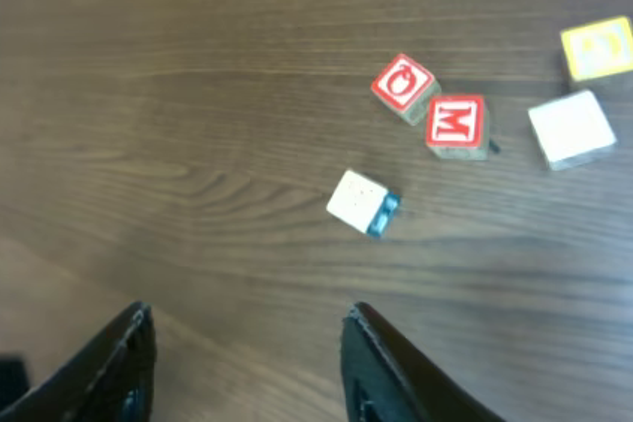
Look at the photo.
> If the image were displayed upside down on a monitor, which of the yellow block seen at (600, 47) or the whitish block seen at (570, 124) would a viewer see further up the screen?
the whitish block
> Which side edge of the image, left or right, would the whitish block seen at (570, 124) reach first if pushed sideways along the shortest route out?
right
